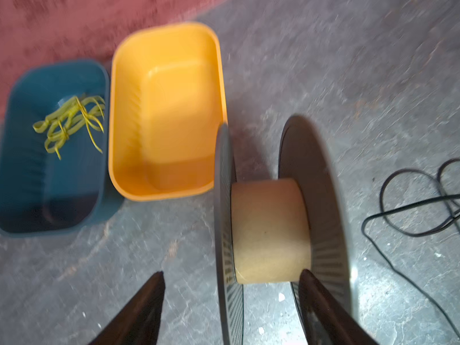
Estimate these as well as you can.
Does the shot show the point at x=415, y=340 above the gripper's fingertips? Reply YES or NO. NO.
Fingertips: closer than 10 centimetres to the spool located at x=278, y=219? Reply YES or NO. YES.
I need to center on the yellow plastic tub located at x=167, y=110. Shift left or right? Left.
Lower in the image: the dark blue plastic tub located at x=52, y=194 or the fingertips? The fingertips.
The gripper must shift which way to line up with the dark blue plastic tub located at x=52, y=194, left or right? Left.
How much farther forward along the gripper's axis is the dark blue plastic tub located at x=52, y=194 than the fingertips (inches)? 8.5 inches.
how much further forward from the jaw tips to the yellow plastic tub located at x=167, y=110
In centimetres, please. 28.8 centimetres.
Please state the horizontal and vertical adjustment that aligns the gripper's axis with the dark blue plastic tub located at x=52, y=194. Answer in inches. 11.7 inches left, 3.6 inches down.
